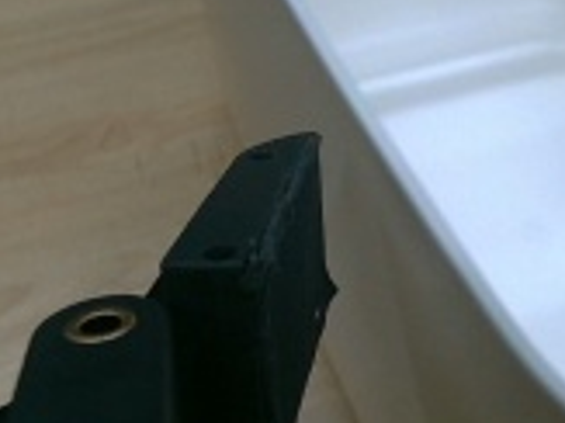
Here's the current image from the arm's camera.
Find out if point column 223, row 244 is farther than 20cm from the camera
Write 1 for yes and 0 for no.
0

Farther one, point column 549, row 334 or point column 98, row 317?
Point column 549, row 334.

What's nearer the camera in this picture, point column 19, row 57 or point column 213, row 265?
Point column 213, row 265.

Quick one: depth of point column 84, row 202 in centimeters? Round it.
29cm.

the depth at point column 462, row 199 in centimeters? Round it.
28cm.

